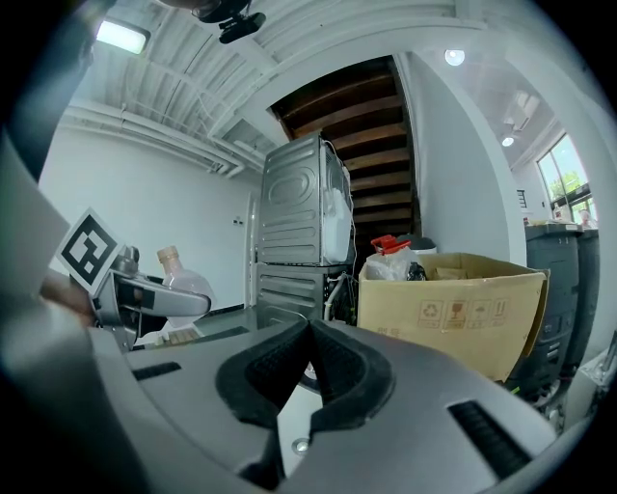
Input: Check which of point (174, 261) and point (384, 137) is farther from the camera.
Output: point (384, 137)
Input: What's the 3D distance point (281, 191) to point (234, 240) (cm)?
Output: approximately 176.5 cm
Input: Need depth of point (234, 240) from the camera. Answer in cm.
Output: approximately 225.9 cm
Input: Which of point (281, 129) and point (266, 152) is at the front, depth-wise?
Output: point (281, 129)
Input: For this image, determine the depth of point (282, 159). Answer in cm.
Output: approximately 89.4 cm
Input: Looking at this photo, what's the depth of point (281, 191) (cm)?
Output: approximately 87.6 cm
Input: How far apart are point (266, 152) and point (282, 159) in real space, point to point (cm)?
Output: approximately 140.8 cm
